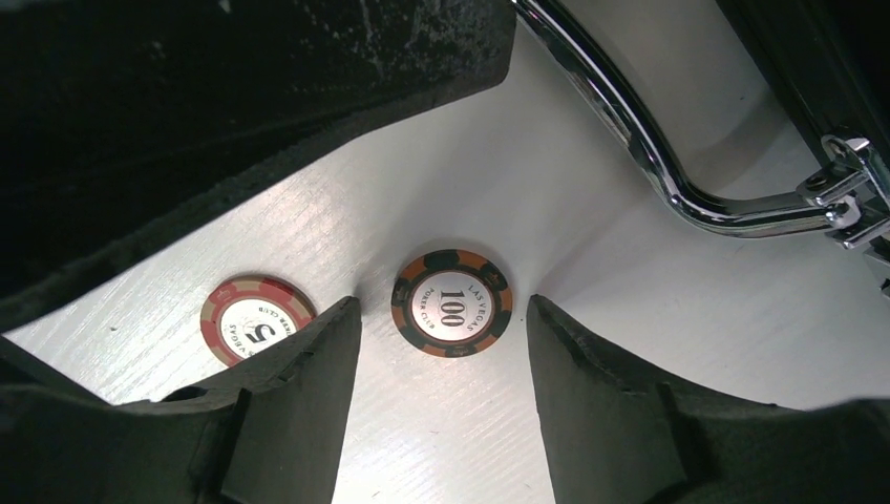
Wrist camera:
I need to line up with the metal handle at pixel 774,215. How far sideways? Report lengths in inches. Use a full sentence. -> The left-right offset of the metal handle at pixel 774,215 with respect to the end effector is 3.3 inches right.
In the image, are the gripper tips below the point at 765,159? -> Yes.
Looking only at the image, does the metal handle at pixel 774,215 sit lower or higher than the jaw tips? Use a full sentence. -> In the image, the metal handle at pixel 774,215 appears higher than the jaw tips.
